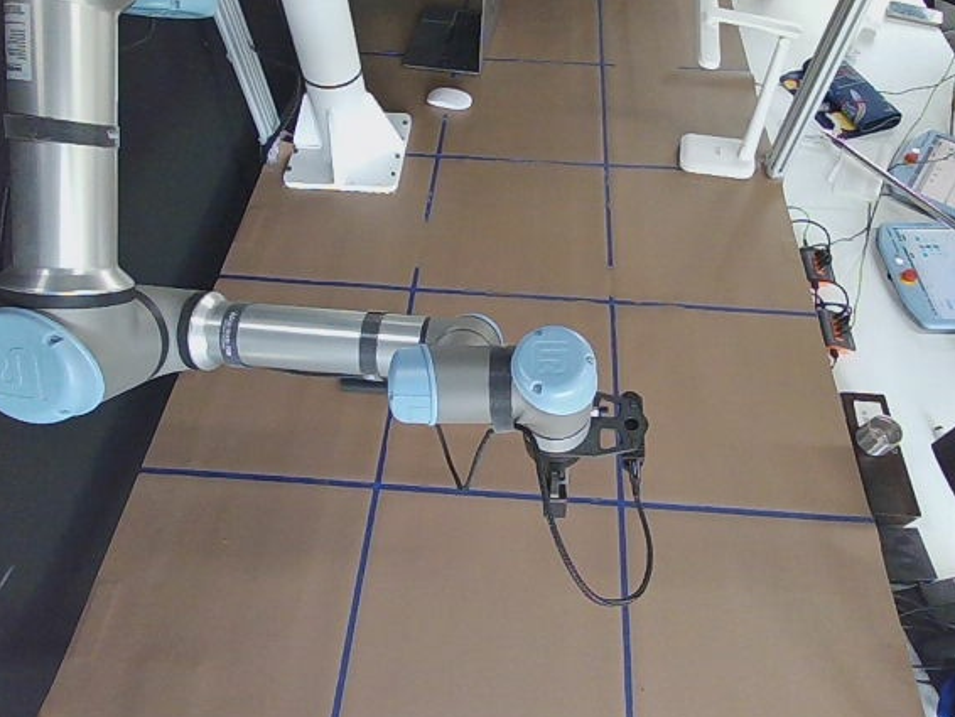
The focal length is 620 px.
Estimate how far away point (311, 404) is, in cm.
111.1
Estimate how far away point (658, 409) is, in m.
1.106
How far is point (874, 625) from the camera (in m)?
0.905
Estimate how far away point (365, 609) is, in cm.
91.9
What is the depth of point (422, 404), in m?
0.574
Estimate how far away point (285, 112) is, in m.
1.402
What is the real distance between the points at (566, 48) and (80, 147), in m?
1.451
